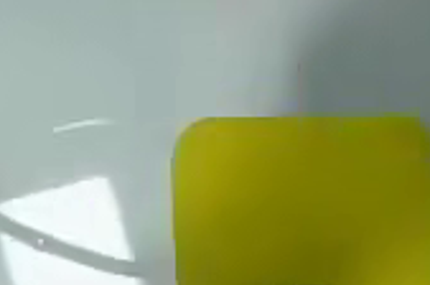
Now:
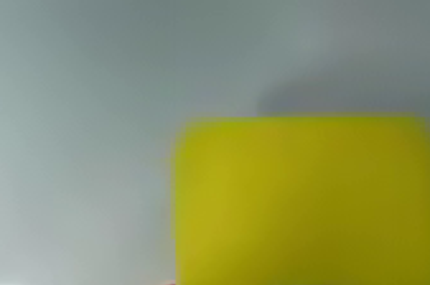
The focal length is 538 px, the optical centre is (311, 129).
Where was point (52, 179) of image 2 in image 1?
out of view
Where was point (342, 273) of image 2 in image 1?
moved
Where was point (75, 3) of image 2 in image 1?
out of view
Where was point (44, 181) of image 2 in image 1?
out of view
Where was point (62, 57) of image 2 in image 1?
out of view
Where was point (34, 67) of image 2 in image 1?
out of view
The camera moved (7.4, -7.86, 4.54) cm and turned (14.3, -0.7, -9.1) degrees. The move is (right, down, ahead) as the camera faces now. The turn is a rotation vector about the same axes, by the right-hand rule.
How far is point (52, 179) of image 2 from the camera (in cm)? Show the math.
Match in image 1: out of view, so can't triangulate
Depth by eye ≈ 14.1 cm
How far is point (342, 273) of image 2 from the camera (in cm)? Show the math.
Match in image 1: it moved, so can't triangulate
Depth by eye ≈ 8.9 cm
